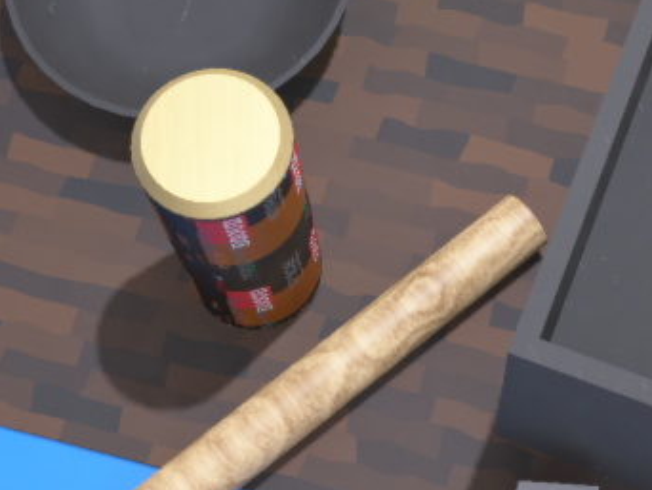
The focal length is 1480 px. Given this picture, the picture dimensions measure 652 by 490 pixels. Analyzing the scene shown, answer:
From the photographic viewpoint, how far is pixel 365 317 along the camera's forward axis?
0.569m

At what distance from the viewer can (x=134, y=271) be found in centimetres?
60.7

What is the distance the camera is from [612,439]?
1.665ft

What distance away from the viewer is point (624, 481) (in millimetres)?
558

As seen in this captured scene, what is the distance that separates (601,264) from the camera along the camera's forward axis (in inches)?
23.24

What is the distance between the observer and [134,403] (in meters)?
0.588
